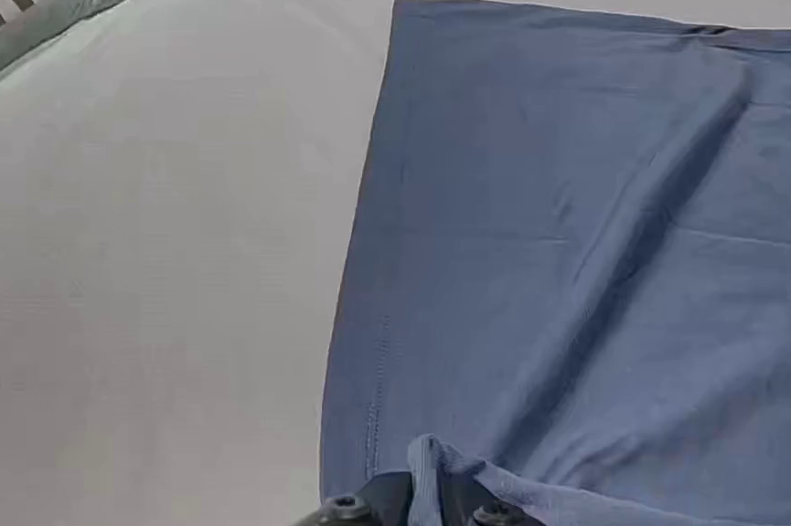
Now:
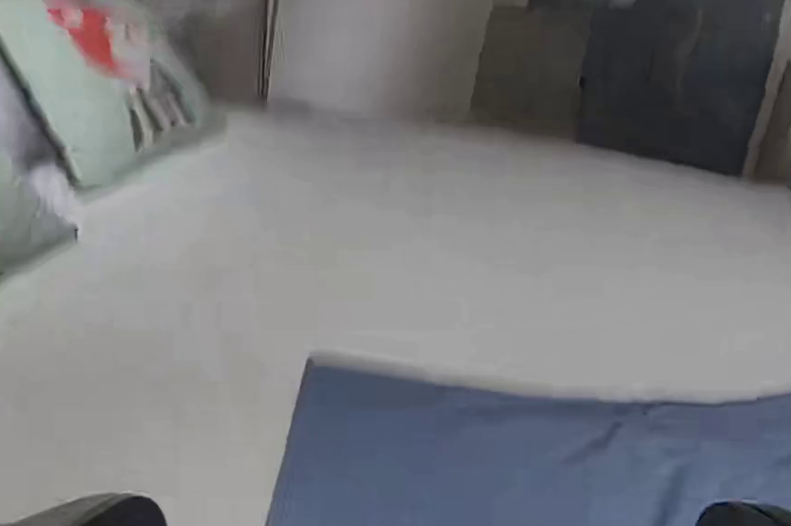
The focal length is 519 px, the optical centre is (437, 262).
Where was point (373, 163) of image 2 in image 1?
out of view
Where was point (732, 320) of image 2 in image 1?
[774, 13]
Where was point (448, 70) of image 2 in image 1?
out of view
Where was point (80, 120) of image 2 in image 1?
out of view
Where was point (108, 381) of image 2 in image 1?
[199, 46]
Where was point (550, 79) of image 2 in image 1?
out of view
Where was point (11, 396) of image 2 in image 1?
[99, 78]
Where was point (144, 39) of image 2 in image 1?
out of view
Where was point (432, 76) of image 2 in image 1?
out of view
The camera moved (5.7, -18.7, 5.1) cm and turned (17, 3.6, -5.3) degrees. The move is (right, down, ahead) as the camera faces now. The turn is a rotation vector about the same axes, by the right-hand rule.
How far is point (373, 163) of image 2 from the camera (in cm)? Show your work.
Match in image 1: out of view, so can't triangulate
Depth ≈ 94.2 cm
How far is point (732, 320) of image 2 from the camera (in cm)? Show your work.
Match in image 1: (774, 13)
Lens distortion: too large to triangulate
Depth ≈ 58.5 cm
